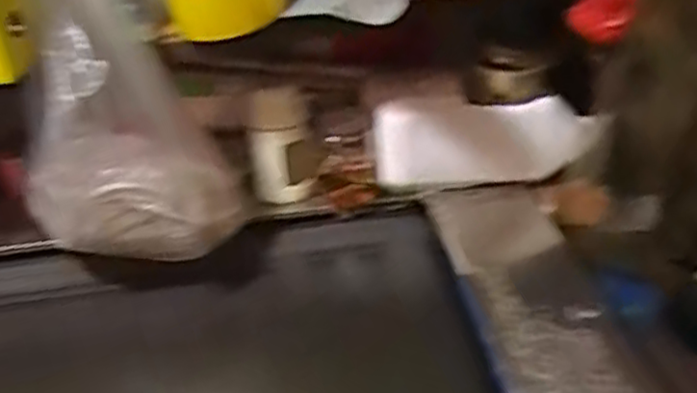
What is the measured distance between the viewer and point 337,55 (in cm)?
100.3

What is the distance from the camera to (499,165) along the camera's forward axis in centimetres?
98.4

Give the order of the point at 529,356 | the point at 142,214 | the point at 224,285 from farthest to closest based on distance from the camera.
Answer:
the point at 224,285 → the point at 142,214 → the point at 529,356

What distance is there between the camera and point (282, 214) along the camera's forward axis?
965mm

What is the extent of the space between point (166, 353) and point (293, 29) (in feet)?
1.329

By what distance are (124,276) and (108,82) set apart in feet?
0.856

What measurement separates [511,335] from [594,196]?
32.1 centimetres

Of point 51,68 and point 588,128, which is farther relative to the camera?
point 588,128

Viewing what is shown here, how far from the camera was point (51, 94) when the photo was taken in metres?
0.706

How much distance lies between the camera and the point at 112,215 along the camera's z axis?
0.774 metres

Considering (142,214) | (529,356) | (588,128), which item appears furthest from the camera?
(588,128)

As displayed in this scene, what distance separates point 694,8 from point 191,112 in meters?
0.635

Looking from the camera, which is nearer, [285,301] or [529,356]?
[529,356]

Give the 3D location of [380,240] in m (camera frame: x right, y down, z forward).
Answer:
(0.041, 0.056, 0.944)

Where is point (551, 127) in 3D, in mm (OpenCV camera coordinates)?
(261, -89, 951)

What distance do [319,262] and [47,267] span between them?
0.329 m

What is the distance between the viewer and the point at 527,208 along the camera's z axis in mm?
1002

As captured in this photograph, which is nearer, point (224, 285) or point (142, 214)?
point (142, 214)

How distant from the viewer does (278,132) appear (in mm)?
966

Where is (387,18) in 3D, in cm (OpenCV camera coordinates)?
(3.9, -17.9, 74.3)

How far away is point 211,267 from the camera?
874 mm

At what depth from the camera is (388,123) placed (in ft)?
3.079

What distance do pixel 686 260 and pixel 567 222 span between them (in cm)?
16.4
